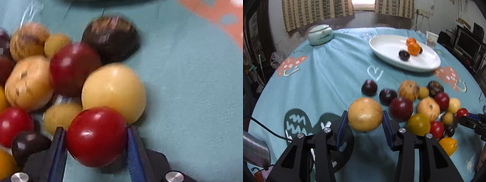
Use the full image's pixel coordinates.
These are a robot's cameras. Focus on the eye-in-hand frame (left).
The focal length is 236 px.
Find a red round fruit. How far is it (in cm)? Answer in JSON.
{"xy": [97, 142], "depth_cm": 10.9}
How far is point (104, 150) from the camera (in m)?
0.110
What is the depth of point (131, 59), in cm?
18.1
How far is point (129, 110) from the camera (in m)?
0.131
